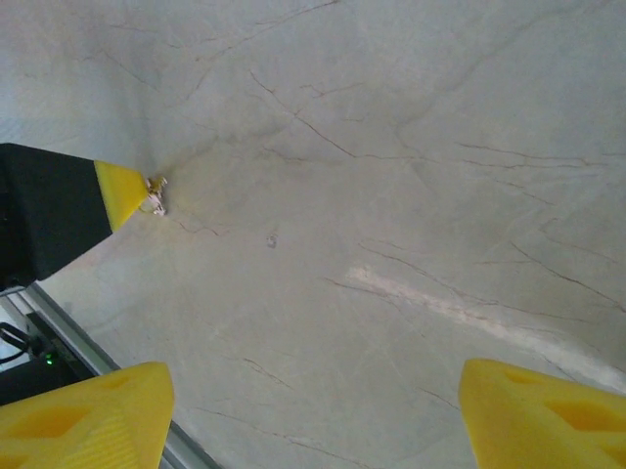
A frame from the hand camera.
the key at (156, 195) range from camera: 218 mm
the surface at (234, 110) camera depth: 166 mm
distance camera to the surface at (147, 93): 205 mm
